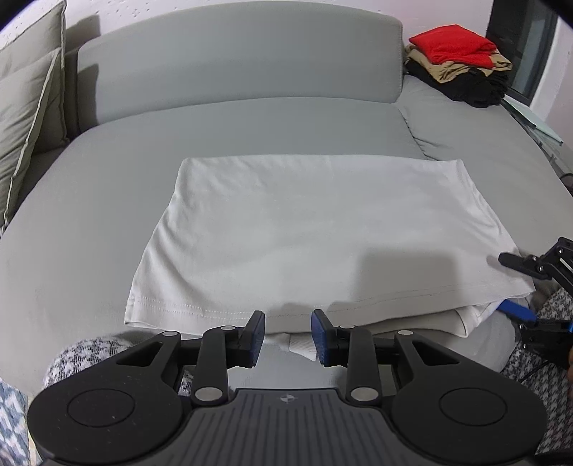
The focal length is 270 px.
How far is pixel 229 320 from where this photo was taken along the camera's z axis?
19.8 cm

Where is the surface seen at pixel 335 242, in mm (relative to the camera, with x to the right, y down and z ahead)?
(43, -9, 253)

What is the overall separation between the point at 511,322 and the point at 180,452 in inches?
12.65

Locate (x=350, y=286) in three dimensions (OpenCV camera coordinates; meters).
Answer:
(0.049, 0.029, 0.217)

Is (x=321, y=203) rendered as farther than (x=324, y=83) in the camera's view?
No

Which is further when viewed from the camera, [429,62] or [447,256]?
[429,62]

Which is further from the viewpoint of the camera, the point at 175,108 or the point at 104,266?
the point at 175,108

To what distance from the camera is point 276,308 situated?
0.671 feet

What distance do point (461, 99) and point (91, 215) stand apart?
2.384 feet

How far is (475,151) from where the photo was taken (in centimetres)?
36.1

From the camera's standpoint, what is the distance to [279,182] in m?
0.322

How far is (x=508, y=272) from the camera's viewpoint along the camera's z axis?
0.773 feet

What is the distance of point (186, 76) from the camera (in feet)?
1.597

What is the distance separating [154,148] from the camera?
1.272 feet

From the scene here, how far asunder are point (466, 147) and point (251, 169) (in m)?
0.374

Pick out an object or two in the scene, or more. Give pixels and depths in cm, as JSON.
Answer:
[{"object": "white T-shirt", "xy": [304, 229], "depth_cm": 26.5}]

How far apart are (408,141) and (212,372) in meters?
0.484

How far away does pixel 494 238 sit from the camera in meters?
0.273
